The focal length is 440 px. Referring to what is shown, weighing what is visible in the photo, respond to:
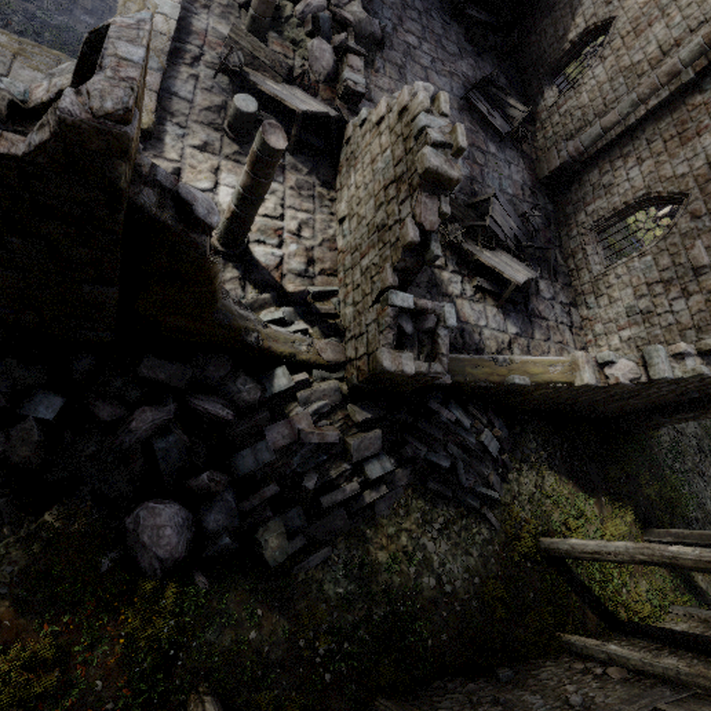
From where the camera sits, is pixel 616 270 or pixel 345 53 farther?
pixel 616 270

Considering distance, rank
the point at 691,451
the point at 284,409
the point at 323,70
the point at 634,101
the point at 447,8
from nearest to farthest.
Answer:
1. the point at 284,409
2. the point at 323,70
3. the point at 634,101
4. the point at 691,451
5. the point at 447,8

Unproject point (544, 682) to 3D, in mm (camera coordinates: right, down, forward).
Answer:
(3531, 6098, 8352)

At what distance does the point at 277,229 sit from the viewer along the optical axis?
10789mm

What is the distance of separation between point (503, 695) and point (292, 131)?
13.1 meters

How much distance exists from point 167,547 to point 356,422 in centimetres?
390

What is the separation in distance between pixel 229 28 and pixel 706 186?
1439 cm

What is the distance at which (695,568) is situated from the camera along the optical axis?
808 centimetres

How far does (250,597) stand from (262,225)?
789cm

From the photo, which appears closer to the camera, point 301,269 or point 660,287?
point 301,269

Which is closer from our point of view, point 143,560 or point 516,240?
point 143,560

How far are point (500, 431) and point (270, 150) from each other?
8236 mm

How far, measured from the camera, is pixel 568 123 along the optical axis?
57.4ft

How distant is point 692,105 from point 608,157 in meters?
2.68

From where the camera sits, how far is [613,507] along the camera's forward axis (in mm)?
13016

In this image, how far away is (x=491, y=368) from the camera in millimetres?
10497

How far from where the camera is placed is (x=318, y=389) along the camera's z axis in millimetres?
8515

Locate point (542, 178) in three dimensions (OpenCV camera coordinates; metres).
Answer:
(7.34, -6.98, 17.28)

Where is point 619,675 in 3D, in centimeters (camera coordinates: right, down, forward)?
(495, 600, 841)

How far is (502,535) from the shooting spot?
10659 mm

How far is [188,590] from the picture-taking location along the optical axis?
691 centimetres

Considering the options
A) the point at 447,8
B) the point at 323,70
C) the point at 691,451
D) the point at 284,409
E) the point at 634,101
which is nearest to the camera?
the point at 284,409

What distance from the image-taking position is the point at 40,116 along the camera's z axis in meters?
4.23
